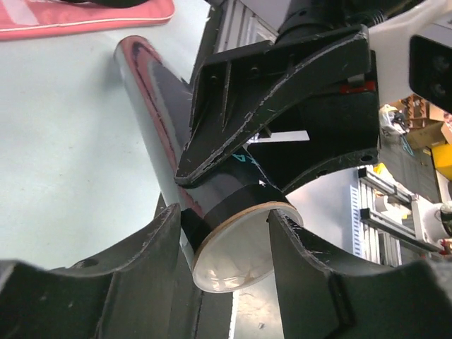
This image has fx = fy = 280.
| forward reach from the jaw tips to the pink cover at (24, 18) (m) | 0.305 |
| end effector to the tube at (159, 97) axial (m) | 0.118 |
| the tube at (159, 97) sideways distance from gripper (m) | left 0.057 |
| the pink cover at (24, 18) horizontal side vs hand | left |
